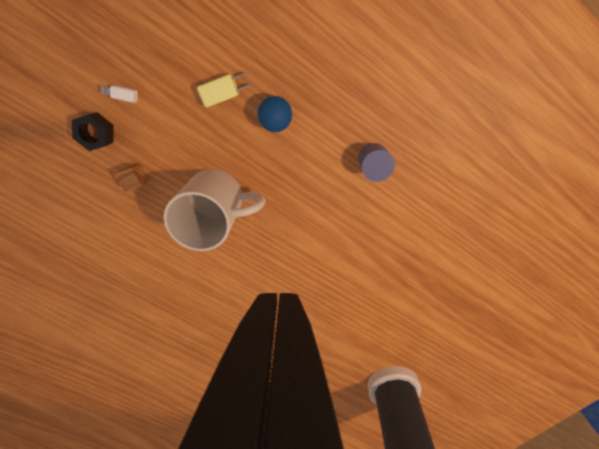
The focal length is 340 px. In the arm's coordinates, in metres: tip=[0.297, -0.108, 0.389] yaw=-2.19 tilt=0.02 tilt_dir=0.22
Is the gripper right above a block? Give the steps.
Block: pixel (131, 177)
Where the gripper would land: (298, 137)
Error right in the picture ≈ -0.206 m
Error up in the picture ≈ -0.045 m
Picture right, in the arm's axes = (cos(yaw), sin(yaw)) = (cos(-2.19), sin(-2.19)) = (-0.580, -0.814)
Picture up, in the arm's axes = (-sin(yaw), cos(yaw)) = (0.814, -0.580)
Move = error right · picture right + error up · picture up = -0.206 · (-0.580, -0.814) + (-0.045) · (0.814, -0.580) = (0.083, 0.194) m
New position = tip + move = (0.297, -0.108) + (0.083, 0.194) = (0.380, 0.086) m
Length of the move = √(0.083² + 0.194²) = 0.211 m
Lined up (within 0.02 m)? 0.211 ≥ 0.02, so no
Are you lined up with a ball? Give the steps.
Ball: pixel (274, 114)
Where the gripper would land: (298, 137)
Error right in the picture ≈ -0.025 m
Error up in the picture ≈ 0.033 m
Picture right, in the arm's axes = (cos(yaw), sin(yaw)) = (cos(-2.19), sin(-2.19)) = (-0.580, -0.814)
Picture up, in the arm's axes = (-sin(yaw), cos(yaw)) = (0.814, -0.580)
Move = error right · picture right + error up · picture up = -0.025 · (-0.580, -0.814) + 0.033 · (0.814, -0.580) = (0.041, 0.001) m
New position = tip + move = (0.297, -0.108) + (0.041, 0.001) = (0.338, -0.107) m
Length of the move = √(0.041² + 0.001²) = 0.041 m
Lined up (within 0.02 m)? 0.041 ≥ 0.02, so no
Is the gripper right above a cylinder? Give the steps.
Cylinder: pixel (376, 162)
Where the gripper would land: (298, 137)
Error right in the picture ≈ 0.091 m
Error up in the picture ≈ -0.021 m
Picture right, in the arm's axes = (cos(yaw), sin(yaw)) = (cos(-2.19), sin(-2.19)) = (-0.580, -0.814)
Picture up, in the arm's axes = (-sin(yaw), cos(yaw)) = (0.814, -0.580)
Move = error right · picture right + error up · picture up = 0.091 · (-0.580, -0.814) + (-0.021) · (0.814, -0.580) = (-0.070, -0.062) m
New position = tip + move = (0.297, -0.108) + (-0.070, -0.062) = (0.227, -0.170) m
Length of the move = √((-0.070)² + (-0.062)²) = 0.094 m
Lined up (within 0.02 m)? 0.094 ≥ 0.02, so no
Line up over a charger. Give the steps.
Charger: pixel (219, 90)
Where the gripper would land: (298, 137)
Error right in the picture ≈ -0.087 m
Error up in the picture ≈ 0.056 m
Picture right, in the arm's axes = (cos(yaw), sin(yaw)) = (cos(-2.19), sin(-2.19)) = (-0.580, -0.814)
Picture up, in the arm's axes = (-sin(yaw), cos(yaw)) = (0.814, -0.580)
Move = error right · picture right + error up · picture up = -0.087 · (-0.580, -0.814) + 0.056 · (0.814, -0.580) = (0.096, 0.038) m
New position = tip + move = (0.297, -0.108) + (0.096, 0.038) = (0.393, -0.070) m
Length of the move = √(0.096² + 0.038²) = 0.103 m
Already lined up (within 0.02 m)? 0.103 ≥ 0.02, so no
